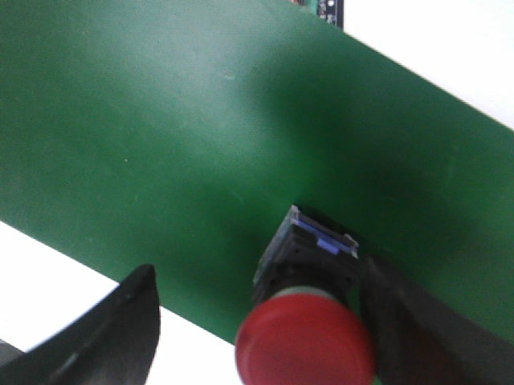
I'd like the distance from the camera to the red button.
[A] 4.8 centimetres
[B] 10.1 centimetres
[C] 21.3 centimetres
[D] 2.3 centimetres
B
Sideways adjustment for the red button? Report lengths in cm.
Right by 0.9 centimetres.
